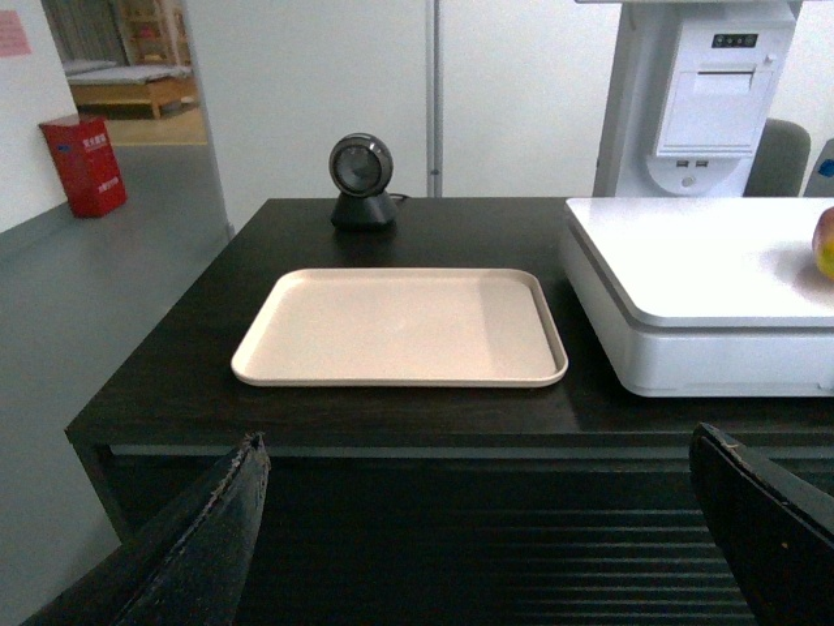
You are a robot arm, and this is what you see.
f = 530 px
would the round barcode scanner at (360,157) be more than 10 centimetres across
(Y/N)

N.

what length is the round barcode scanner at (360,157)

About 13.2 centimetres.

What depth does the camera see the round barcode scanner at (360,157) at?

About 72.8 centimetres.

